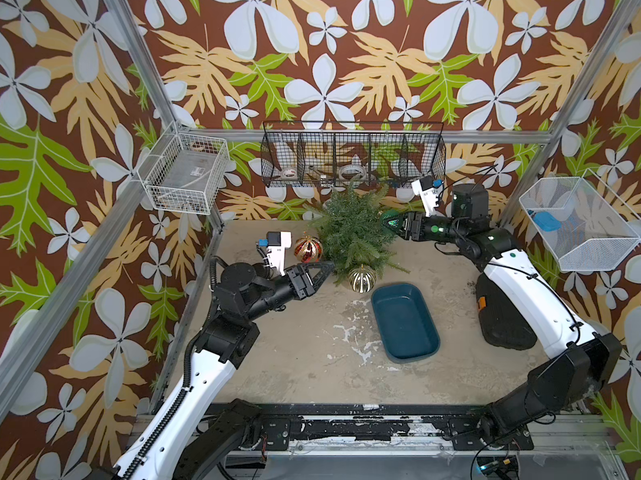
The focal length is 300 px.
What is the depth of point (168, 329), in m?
0.914
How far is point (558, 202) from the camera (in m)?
0.956
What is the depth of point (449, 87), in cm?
85.0
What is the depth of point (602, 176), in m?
0.781
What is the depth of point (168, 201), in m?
0.795
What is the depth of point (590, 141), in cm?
82.6
